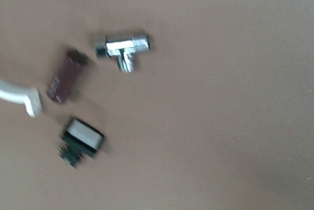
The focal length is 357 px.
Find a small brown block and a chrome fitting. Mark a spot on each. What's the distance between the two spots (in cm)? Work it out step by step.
Small brown block: pixel (65, 75), depth ≈ 40.4 cm
Chrome fitting: pixel (124, 48), depth ≈ 38.1 cm
Gap in the image plane ≈ 7.1 cm
Depth gap = 40.4 - 38.1 = 2.3 cm
Straight-line distance = √(gap in the image plane² + depth gap²) = √(7.1² + 2.3²) = 7.5 cm
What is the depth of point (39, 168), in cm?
50.8
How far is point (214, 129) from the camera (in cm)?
41.9
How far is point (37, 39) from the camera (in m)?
0.421
